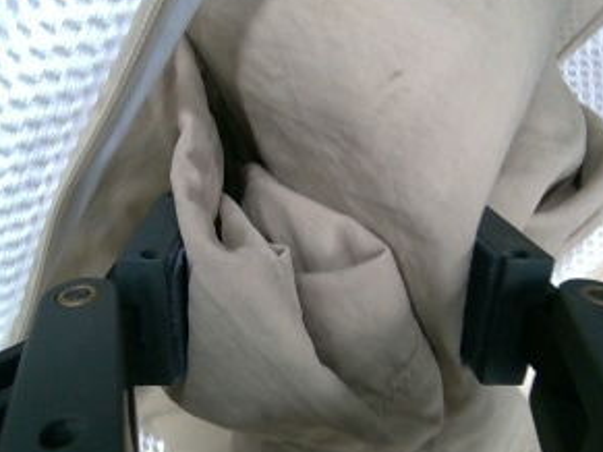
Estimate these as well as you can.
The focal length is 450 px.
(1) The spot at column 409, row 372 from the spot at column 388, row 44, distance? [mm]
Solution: about 58 mm
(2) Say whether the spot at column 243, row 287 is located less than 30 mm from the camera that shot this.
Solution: no
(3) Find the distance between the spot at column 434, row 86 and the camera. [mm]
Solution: about 77 mm
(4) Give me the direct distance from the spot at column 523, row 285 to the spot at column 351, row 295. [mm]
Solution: about 28 mm
